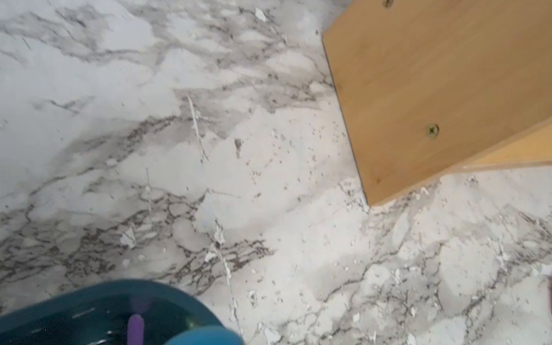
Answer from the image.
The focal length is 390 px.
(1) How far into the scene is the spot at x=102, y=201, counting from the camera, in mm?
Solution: 227 mm.
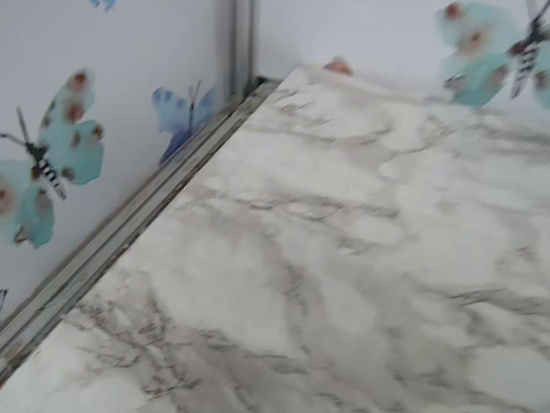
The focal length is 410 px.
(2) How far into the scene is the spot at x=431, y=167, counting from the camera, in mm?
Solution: 385 mm.
